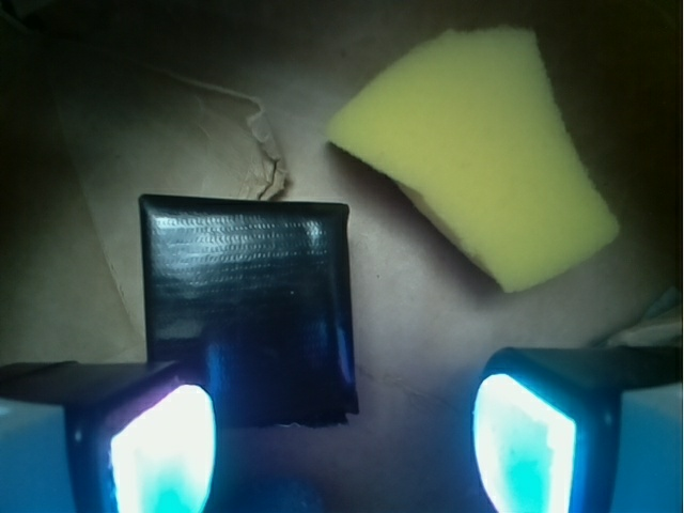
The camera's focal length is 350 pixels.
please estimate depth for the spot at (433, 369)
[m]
0.092 m
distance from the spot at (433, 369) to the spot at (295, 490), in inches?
1.9 in
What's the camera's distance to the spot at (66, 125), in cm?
9.7 cm
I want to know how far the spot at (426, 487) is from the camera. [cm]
8.9 cm
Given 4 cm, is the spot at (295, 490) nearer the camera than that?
no
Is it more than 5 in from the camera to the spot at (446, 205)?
no
